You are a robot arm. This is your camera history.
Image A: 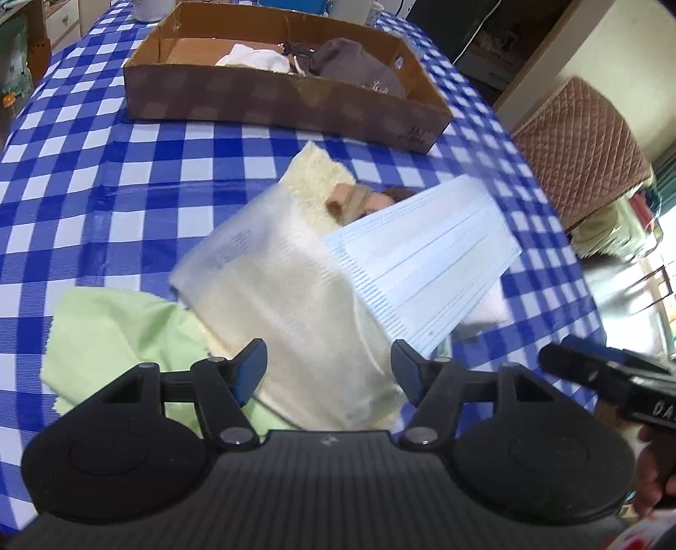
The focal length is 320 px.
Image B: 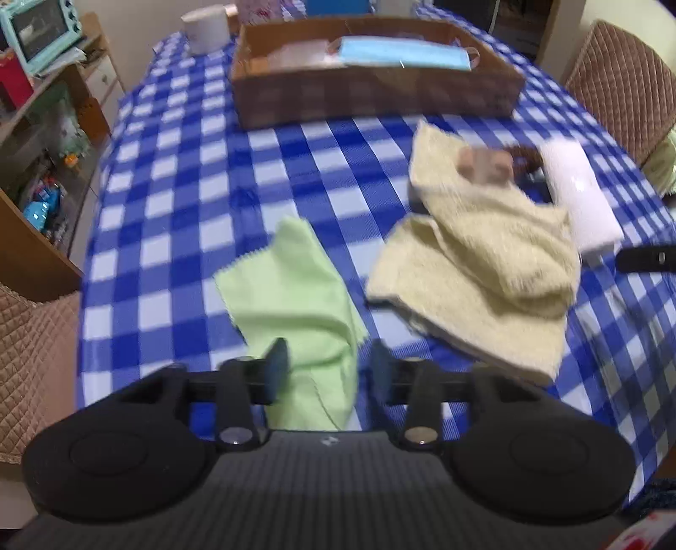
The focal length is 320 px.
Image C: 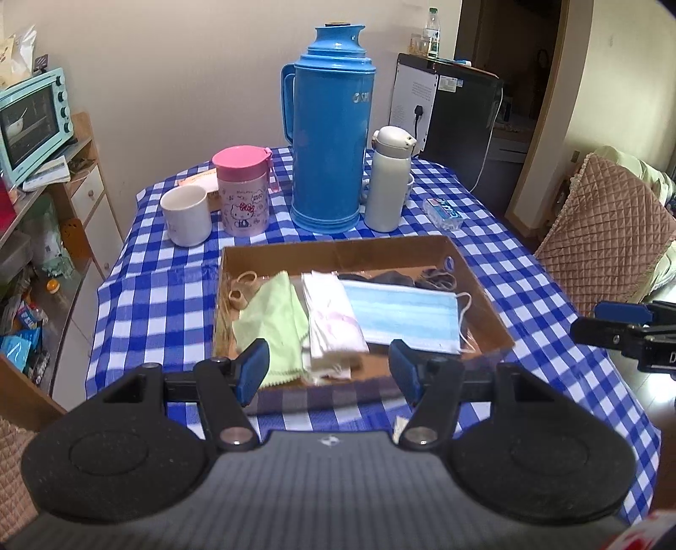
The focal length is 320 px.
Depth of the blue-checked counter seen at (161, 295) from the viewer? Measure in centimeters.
41.7 centimetres
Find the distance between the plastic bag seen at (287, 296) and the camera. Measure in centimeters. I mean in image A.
17.0 centimetres
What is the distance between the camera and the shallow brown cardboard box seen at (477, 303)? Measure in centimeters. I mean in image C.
39.1 centimetres
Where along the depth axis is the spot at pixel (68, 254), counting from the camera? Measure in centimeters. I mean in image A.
17.6 centimetres
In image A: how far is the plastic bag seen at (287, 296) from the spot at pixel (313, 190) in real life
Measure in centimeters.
11.3 centimetres
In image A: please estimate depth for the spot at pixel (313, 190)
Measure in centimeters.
25.0 centimetres
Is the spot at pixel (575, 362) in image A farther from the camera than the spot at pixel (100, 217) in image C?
No
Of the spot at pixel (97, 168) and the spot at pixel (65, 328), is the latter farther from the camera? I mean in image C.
No
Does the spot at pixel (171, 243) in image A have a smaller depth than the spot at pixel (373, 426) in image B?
No
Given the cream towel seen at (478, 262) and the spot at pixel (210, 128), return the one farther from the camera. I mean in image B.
The spot at pixel (210, 128)
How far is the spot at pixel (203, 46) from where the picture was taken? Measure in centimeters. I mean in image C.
83.5 centimetres
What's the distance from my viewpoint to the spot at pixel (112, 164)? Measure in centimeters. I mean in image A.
21.9 centimetres
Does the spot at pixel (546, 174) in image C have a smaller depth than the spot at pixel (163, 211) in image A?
No
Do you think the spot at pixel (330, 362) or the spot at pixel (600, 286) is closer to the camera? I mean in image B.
The spot at pixel (330, 362)
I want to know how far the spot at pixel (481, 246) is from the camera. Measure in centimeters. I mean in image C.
56.9 centimetres
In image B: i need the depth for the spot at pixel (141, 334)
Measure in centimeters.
19.6 centimetres
